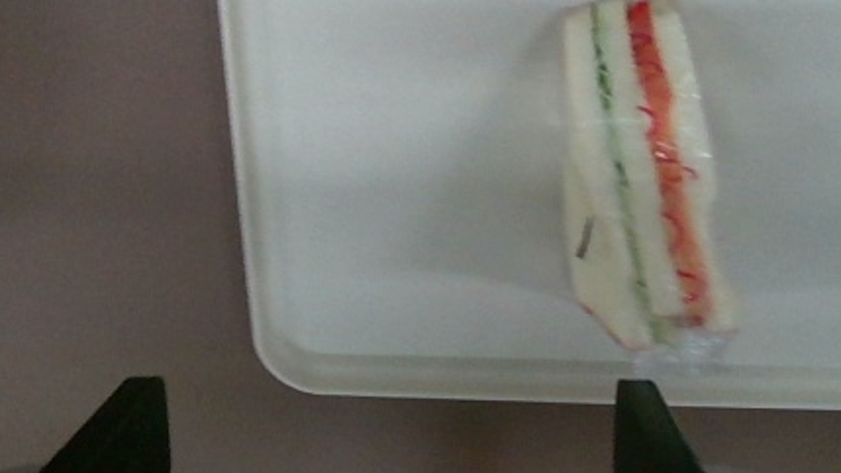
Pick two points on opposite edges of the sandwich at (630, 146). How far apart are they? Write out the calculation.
Physical span ≈ 14.9 cm
Opposite edges: (609, 0), (662, 357)
Span in the image = sqrt((662 - 609)^2 + (357 - 0)^2) = 361 px
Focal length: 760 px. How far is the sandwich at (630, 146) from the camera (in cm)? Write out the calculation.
Depth = focal length * physical span / span in the image = 760 * 14.9 / 361 = 31.4 cm
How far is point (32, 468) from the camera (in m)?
0.448
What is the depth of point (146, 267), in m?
0.397
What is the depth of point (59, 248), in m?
0.395
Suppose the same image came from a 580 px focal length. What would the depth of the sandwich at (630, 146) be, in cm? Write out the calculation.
Depth = focal length * physical span / span in the image = 580 * 14.9 / 361 = 23.9 cm
